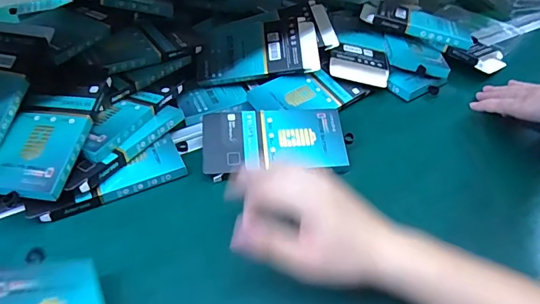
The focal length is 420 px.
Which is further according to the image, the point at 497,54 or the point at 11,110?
the point at 497,54

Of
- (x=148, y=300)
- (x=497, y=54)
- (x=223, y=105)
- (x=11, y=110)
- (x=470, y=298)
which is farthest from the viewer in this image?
(x=497, y=54)

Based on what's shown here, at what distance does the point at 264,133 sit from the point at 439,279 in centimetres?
23.7

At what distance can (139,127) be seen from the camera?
45.8cm

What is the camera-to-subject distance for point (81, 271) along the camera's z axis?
0.331 m

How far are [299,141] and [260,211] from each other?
0.468ft

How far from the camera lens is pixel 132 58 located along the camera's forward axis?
19.58 inches

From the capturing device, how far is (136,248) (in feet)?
1.243

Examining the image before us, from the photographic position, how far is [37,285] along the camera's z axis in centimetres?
30.3

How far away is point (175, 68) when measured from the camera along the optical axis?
0.527 m

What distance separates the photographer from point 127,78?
19.55 inches

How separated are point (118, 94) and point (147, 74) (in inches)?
1.70

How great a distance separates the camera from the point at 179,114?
0.490 m

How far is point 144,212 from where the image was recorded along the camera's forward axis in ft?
1.361

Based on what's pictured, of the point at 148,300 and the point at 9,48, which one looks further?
the point at 9,48

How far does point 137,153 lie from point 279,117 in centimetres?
15.8

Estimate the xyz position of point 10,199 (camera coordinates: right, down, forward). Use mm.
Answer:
(-234, 42, 381)

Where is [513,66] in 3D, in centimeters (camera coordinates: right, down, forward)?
(43.3, -15.3, 75.5)

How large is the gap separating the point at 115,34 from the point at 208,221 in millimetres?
273

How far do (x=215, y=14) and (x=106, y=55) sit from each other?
0.202 meters

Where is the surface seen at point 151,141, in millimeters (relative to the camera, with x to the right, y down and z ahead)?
(-129, -12, 460)

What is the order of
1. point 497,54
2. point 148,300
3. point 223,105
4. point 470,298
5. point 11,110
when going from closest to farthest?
point 470,298, point 148,300, point 11,110, point 223,105, point 497,54

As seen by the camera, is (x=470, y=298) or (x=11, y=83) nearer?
(x=470, y=298)
